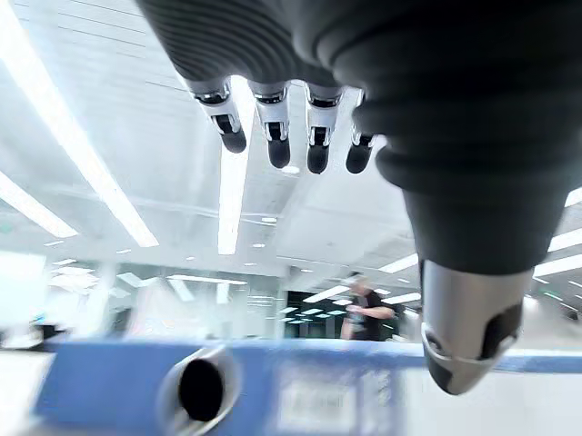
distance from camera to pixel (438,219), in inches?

2.3 inches.

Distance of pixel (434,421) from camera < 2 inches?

No.

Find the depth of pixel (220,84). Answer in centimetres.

9.9 centimetres.

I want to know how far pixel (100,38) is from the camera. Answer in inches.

45.8 inches.

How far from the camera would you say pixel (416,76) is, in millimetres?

47 millimetres.

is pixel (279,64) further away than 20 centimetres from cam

No.

